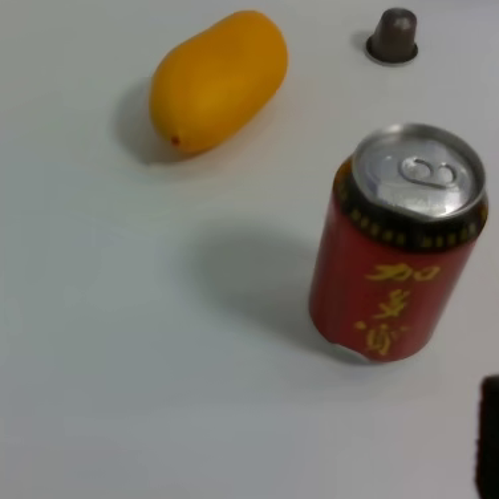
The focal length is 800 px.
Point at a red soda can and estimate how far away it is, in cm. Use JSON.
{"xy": [398, 247], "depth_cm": 33.6}
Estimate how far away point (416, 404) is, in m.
0.399
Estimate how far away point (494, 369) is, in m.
0.410
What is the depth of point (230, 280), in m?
0.448
